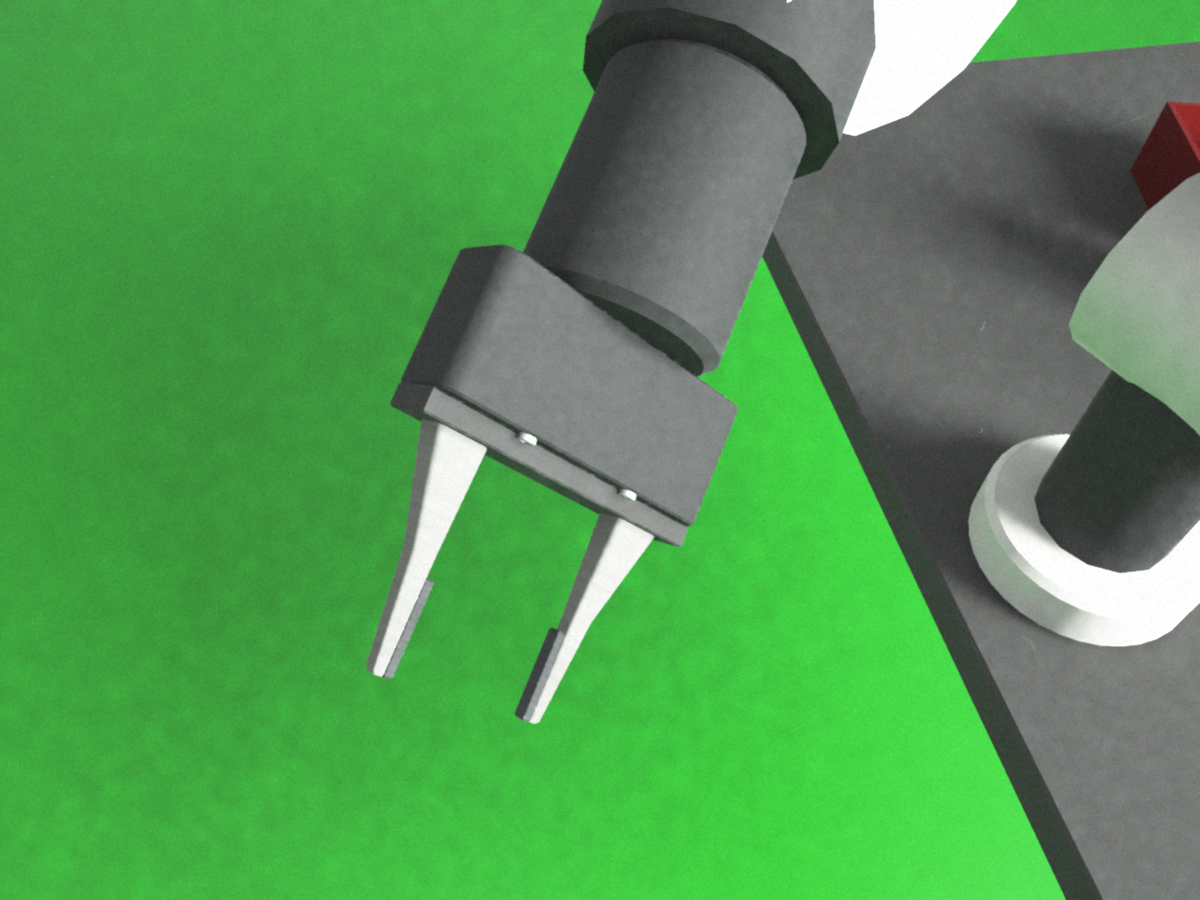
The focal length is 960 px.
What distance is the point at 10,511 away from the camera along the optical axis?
5.457 ft

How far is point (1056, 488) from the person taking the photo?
0.494 m

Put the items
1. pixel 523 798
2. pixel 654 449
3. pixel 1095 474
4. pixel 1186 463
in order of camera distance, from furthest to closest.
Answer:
pixel 523 798, pixel 1095 474, pixel 1186 463, pixel 654 449

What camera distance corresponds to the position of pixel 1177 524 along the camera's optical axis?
459 millimetres

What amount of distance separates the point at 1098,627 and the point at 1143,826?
3.73 inches

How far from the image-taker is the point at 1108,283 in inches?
15.83

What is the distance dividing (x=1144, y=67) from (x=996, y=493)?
58.0 cm

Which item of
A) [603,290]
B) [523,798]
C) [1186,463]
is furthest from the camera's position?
[523,798]

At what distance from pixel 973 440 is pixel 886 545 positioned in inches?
44.04

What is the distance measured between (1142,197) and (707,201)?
0.678 metres

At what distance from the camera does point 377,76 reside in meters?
2.554

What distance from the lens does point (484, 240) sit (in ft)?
7.039

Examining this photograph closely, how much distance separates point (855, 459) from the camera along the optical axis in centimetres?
178.1

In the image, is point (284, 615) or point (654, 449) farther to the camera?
point (284, 615)

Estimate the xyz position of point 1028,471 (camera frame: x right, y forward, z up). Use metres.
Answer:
(0.237, 0.532, -0.012)

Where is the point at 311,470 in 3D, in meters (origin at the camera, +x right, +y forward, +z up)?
(-0.521, 1.734, -0.037)

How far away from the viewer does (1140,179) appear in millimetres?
755

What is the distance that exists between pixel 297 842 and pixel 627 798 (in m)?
0.464

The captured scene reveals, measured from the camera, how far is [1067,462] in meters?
0.484

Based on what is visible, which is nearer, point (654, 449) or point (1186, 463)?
point (654, 449)

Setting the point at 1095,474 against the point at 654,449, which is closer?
the point at 654,449

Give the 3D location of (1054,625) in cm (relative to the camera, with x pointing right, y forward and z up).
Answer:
(23.7, 50.2, -9.2)

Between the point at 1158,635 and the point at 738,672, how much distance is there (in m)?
1.041
